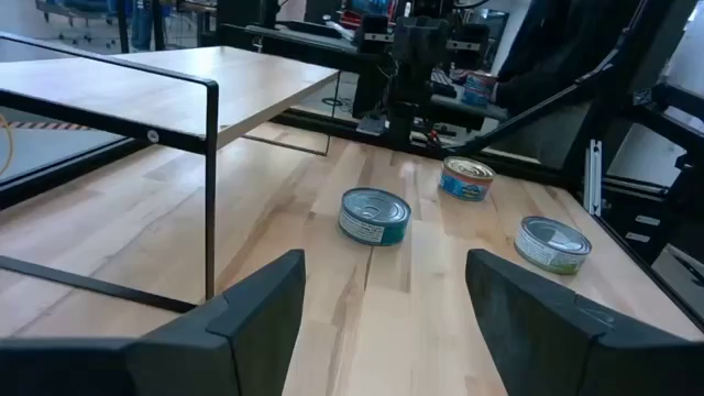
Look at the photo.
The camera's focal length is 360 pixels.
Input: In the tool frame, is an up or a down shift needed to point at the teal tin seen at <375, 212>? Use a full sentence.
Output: To aim directly at the teal tin seen at <375, 212>, the end effector must shift, in its own frame, down.
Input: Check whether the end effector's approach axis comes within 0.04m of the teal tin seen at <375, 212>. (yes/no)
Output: no
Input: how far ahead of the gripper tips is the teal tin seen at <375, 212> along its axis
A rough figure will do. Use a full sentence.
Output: The teal tin seen at <375, 212> lies ahead of the gripper tips, along the gripper axis, by 11in.
